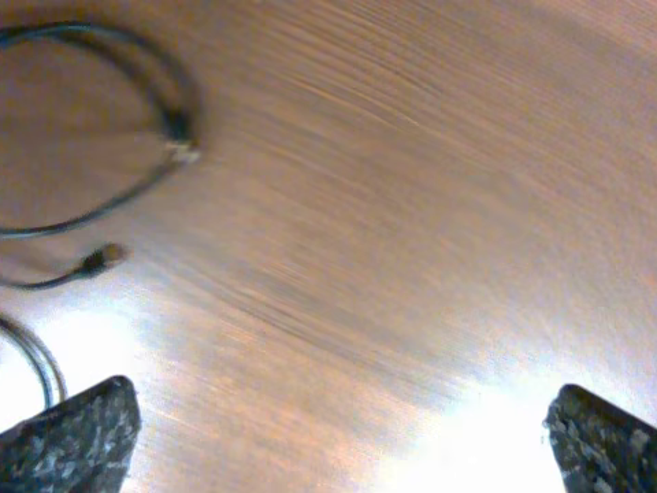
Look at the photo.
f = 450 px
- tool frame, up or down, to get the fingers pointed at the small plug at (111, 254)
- down
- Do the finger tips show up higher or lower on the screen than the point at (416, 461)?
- higher
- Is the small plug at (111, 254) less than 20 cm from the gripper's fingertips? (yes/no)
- no
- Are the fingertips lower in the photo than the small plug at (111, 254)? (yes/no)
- yes
